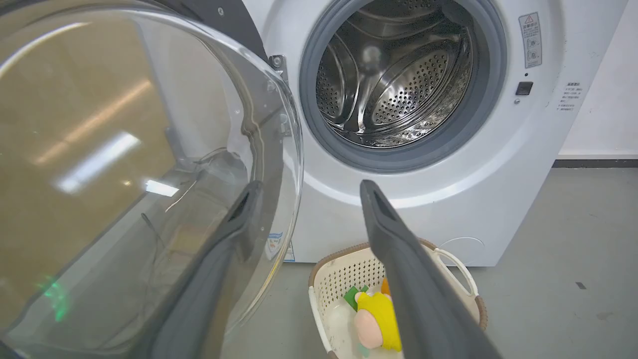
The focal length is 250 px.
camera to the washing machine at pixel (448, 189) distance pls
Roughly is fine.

About 20 inches.

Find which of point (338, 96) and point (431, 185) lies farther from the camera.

Point (338, 96).

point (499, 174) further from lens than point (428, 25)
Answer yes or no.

No.

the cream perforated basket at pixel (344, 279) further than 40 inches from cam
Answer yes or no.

No.

